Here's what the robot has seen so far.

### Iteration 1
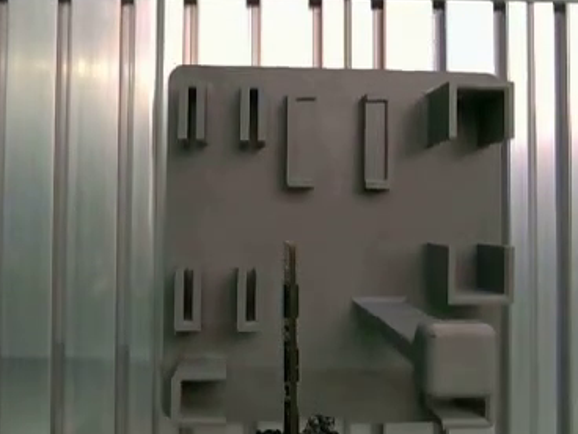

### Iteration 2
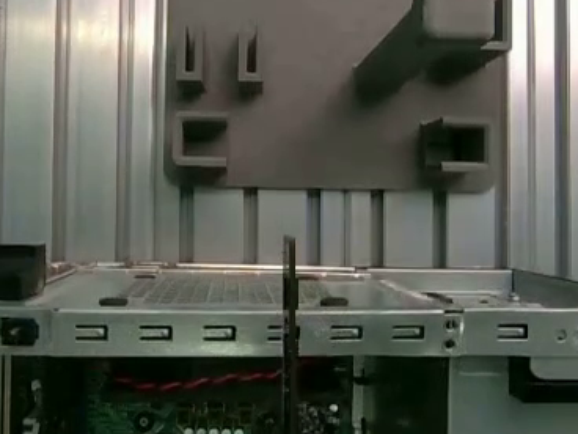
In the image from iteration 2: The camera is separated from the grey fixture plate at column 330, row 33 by 38.3 cm.
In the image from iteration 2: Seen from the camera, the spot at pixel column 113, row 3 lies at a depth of 37.5 cm.
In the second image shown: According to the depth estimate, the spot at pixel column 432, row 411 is 25.6 cm from the camera.
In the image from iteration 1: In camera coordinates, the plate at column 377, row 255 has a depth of 38.7 cm.
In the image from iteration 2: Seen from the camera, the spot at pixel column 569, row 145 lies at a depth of 40.2 cm.
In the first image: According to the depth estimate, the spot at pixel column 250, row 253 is 37.9 cm from the camera.
